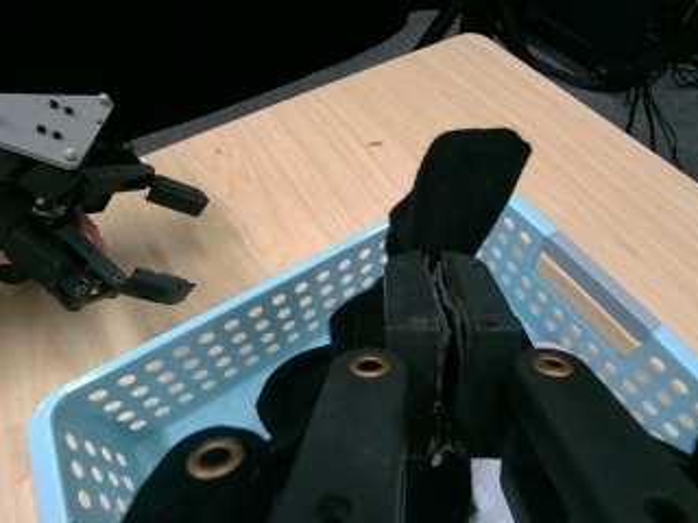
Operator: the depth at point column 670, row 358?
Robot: about 0.23 m
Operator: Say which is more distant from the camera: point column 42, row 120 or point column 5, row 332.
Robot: point column 5, row 332
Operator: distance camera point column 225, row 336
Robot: about 0.28 m
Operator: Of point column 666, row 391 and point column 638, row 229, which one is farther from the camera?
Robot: point column 638, row 229
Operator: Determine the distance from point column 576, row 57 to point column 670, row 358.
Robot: about 1.61 m
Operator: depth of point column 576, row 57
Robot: about 1.53 m
